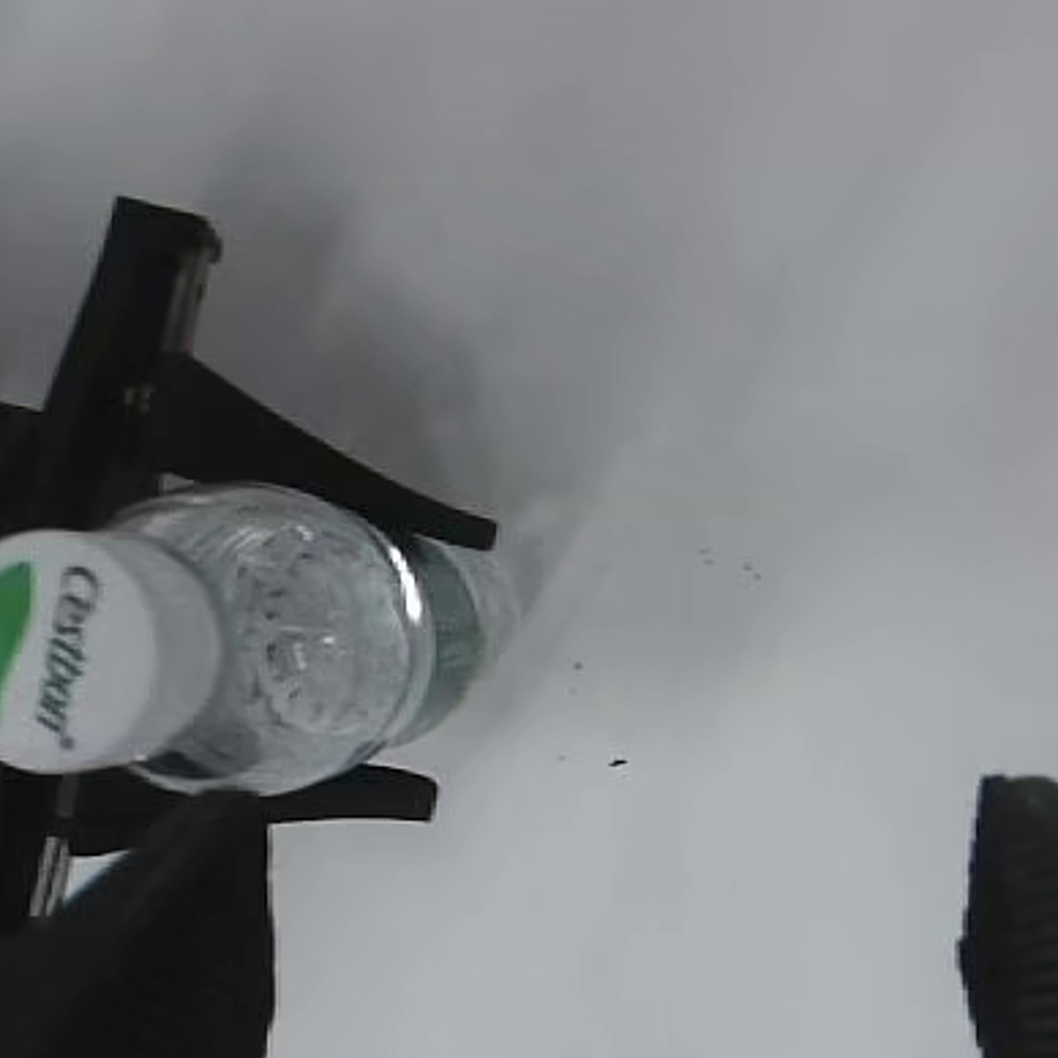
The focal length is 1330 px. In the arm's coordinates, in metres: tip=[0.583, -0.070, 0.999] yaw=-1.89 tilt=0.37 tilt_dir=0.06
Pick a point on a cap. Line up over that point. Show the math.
Cap: pixel (66, 650)
Spot straight below the gripper: (730, 634)
Gap right in the picture ≈ -0.075 m
Gap up in the picture ≈ 0.016 m
Picture right, in the arm's axes = (cos(yaw), sin(yaw)) = (cos(-1.89), sin(-1.89)) = (-0.314, -0.949)
Picture up, in the arm's axes = (-sin(yaw), cos(yaw)) = (0.949, -0.314)
Move = gap right * picture right + gap up * picture up = -0.075 * (-0.314, -0.949) + 0.016 * (0.949, -0.314) = (0.039, 0.066) m
New position = tip + move = (0.583, -0.070) + (0.039, 0.066) = (0.622, -0.004) m
Length of the move = sqrt(0.039^2 + 0.066^2) = 0.077 m
Already lined up (within 0.02 m)? 0.077 >= 0.02, so no
